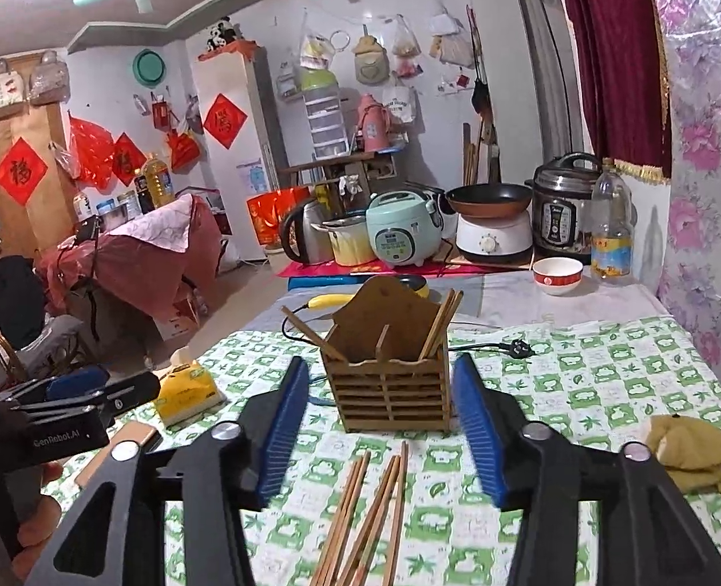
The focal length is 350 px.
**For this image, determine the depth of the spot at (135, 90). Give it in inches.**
From where the picture was taken, the spot at (135, 90) is about 85 in away.

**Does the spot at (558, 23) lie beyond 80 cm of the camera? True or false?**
True.

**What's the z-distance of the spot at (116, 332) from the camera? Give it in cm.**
Measured from the camera, the spot at (116, 332) is 198 cm away.

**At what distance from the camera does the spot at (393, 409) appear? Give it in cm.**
In camera coordinates, the spot at (393, 409) has a depth of 42 cm.

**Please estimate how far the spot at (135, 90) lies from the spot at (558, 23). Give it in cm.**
Between the spot at (135, 90) and the spot at (558, 23), the distance is 325 cm.

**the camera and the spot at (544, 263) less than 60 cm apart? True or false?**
False.

